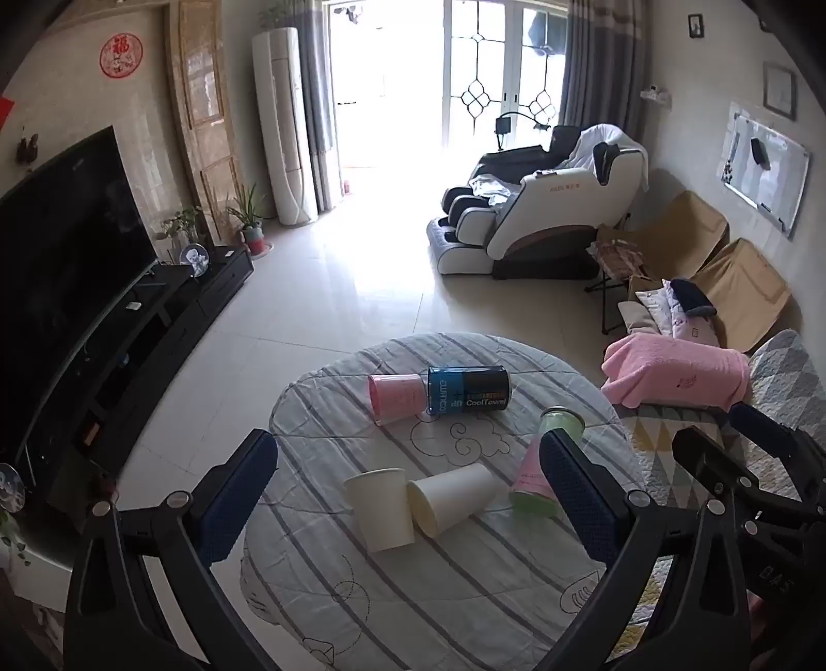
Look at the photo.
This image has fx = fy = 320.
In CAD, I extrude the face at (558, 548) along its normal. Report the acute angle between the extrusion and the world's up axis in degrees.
0
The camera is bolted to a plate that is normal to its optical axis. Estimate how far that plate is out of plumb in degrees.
46
